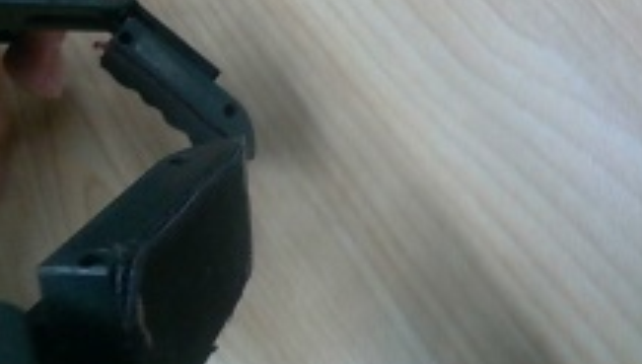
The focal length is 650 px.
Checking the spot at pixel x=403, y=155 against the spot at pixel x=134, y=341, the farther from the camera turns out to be the spot at pixel x=403, y=155.
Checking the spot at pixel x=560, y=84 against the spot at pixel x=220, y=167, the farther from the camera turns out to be the spot at pixel x=560, y=84.
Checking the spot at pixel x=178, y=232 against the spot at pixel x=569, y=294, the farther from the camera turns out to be the spot at pixel x=569, y=294.
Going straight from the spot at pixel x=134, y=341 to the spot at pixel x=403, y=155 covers 0.115 metres.
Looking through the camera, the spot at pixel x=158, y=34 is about 0.153 metres away.
